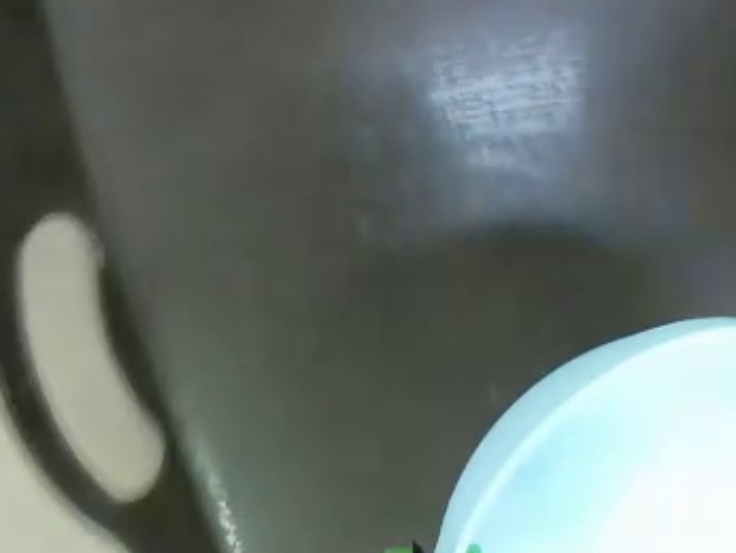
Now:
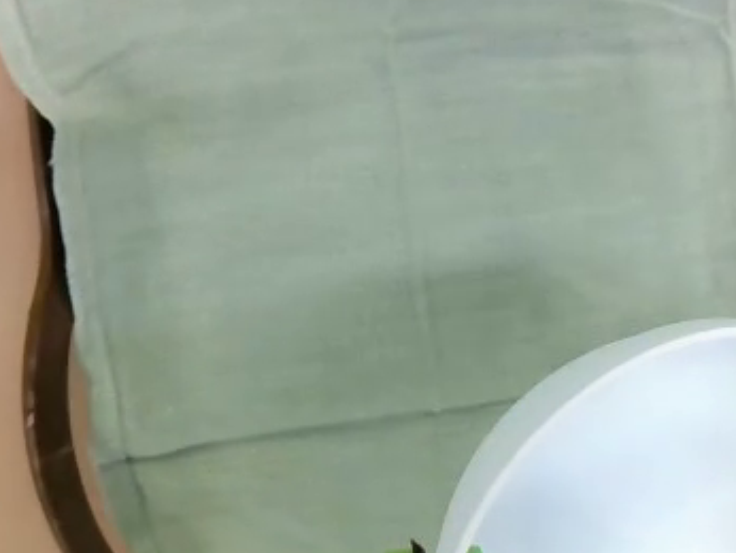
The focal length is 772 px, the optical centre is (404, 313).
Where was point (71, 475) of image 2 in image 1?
[39, 401]
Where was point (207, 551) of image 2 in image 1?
[187, 467]
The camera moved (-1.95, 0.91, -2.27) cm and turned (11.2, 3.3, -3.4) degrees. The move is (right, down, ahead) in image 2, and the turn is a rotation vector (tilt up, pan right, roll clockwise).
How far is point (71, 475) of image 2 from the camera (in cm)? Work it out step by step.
Same point in image 1: (39, 401)
Lens distortion: too large to triangulate
Depth by eye ~ 21.4 cm
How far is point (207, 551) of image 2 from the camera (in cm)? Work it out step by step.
Same point in image 1: (187, 467)
Lens distortion: too large to triangulate
Depth by eye ~ 22.6 cm
